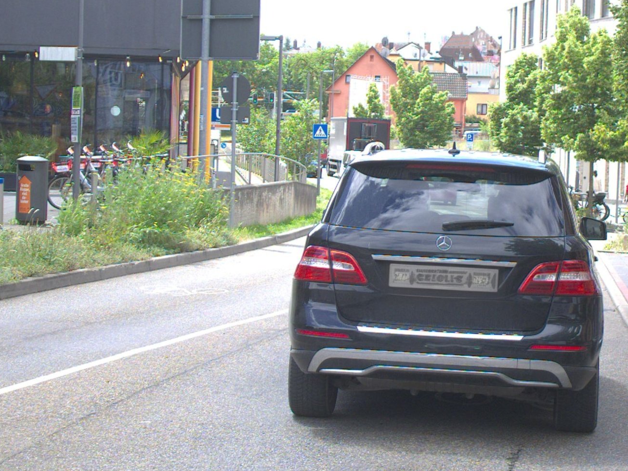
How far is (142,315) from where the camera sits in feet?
55.1

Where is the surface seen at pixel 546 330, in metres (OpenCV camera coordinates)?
(1.29, 0.52, 9.17)

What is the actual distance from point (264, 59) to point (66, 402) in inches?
913

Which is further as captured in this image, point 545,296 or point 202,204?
point 202,204

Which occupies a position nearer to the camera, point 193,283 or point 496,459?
point 496,459

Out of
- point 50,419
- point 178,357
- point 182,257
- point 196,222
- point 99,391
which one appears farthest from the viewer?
point 196,222

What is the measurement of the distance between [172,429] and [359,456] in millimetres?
1298

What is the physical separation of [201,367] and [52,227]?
12.6 metres

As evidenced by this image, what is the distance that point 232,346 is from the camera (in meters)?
14.3

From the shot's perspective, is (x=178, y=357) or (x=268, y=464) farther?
(x=178, y=357)

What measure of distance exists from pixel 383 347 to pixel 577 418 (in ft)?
4.41

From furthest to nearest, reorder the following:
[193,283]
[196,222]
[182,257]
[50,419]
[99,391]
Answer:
[196,222]
[182,257]
[193,283]
[99,391]
[50,419]

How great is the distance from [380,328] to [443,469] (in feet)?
3.17

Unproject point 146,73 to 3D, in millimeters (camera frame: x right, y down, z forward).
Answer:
(-4643, -4452, 45588)

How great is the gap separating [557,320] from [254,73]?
21.9m

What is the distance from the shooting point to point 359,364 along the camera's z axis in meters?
9.23

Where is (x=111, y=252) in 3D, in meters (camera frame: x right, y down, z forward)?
(-2.65, 0.22, 21.68)

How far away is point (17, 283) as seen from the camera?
713 inches

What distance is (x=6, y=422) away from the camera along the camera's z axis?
9898mm

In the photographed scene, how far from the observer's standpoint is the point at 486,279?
30.4 feet

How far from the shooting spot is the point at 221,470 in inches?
342

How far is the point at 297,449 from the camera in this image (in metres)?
9.27

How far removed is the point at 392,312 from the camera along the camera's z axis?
9.37 metres
